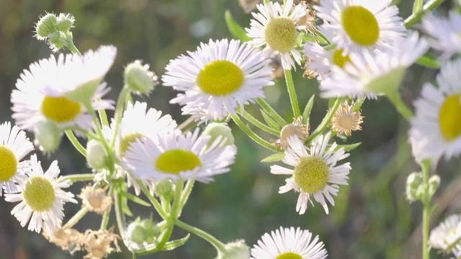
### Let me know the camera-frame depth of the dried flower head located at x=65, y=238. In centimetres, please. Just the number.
21

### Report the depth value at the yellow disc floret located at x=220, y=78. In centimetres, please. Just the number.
20

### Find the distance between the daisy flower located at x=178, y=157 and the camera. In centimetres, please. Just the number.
18

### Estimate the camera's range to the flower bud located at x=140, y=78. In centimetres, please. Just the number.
18

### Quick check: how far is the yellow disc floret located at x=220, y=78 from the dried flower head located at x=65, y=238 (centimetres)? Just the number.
4

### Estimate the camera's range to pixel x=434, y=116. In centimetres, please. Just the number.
16

